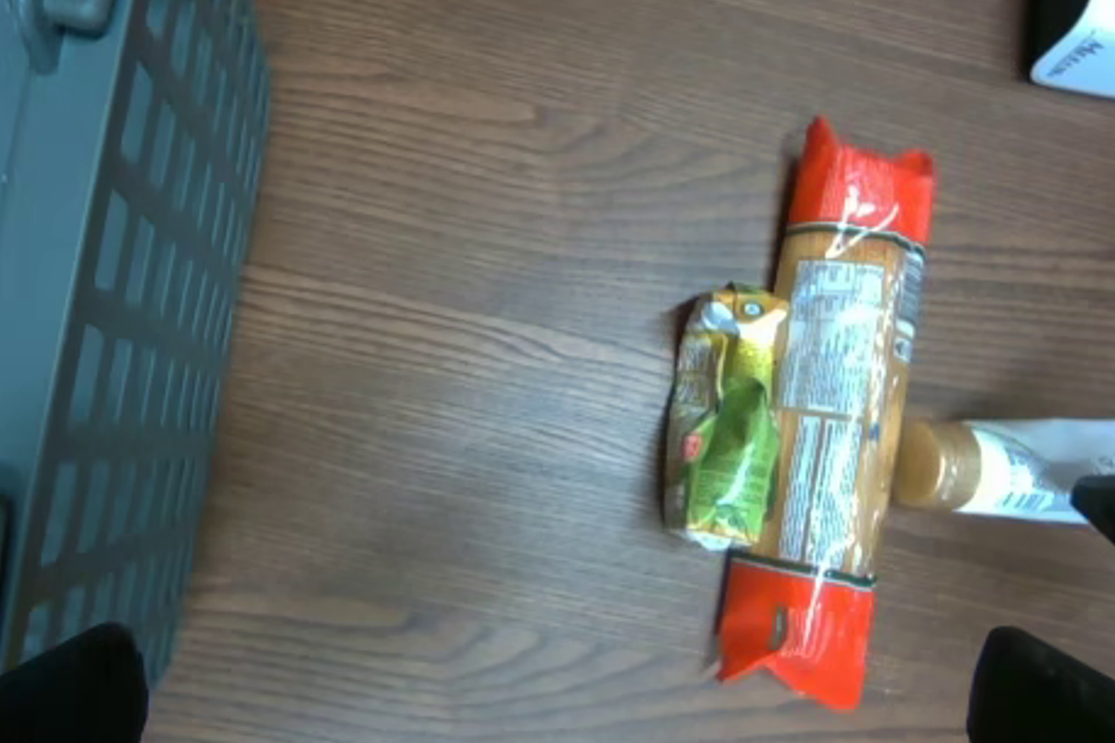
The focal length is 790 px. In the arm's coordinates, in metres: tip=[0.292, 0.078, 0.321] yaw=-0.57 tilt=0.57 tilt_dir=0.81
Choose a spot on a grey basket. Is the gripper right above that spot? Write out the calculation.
Grey basket: pixel (20, 252)
Spot straight below the gripper: (466, 515)
Gap right in the picture ≈ -0.110 m
Gap up in the picture ≈ 0.072 m
Picture right, in the arm's axes = (cos(yaw), sin(yaw)) = (cos(-0.57), sin(-0.57)) = (0.842, -0.540)
Picture up, in the arm's axes = (-sin(yaw), cos(yaw)) = (0.540, 0.842)
Move = gap right × picture right + gap up × picture up = -0.110 × (0.842, -0.540) + 0.072 × (0.540, 0.842) = (-0.054, 0.120) m
New position = tip + move = (0.292, 0.078) + (-0.054, 0.120) = (0.238, 0.198) m
Distance to move = √((-0.054)² + 0.120²) = 0.132 m
Lined up (within 0.02 m)? 0.132 ≥ 0.02, so no
